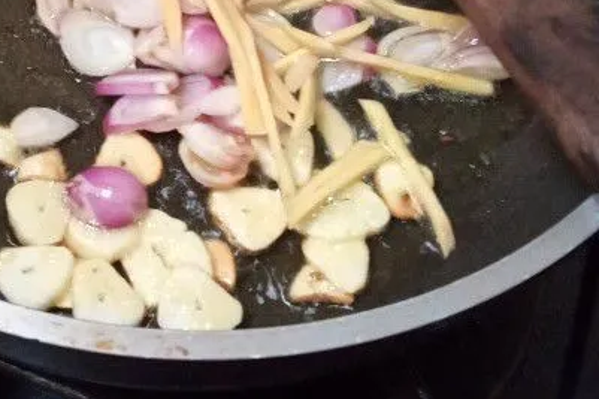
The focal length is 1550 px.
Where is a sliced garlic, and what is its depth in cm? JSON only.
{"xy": [163, 253], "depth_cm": 36.1}
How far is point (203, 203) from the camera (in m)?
0.372
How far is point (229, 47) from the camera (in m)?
0.378
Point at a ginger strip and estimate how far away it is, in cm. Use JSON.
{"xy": [256, 82], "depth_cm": 37.2}
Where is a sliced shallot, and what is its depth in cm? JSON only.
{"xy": [138, 84], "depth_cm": 38.0}
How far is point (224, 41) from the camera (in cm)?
38.1
